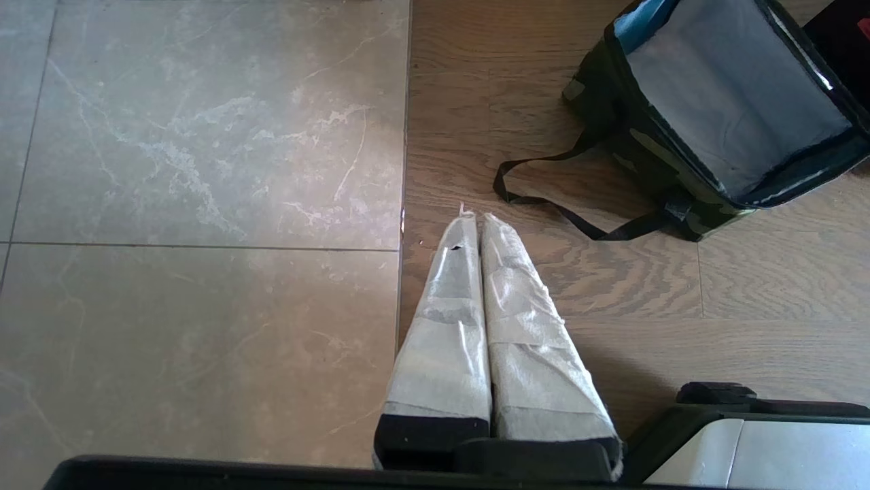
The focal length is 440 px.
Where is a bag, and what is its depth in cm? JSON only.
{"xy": [705, 92], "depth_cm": 67.1}
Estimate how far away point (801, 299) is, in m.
0.624
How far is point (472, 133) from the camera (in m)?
0.696
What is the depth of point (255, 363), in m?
0.636
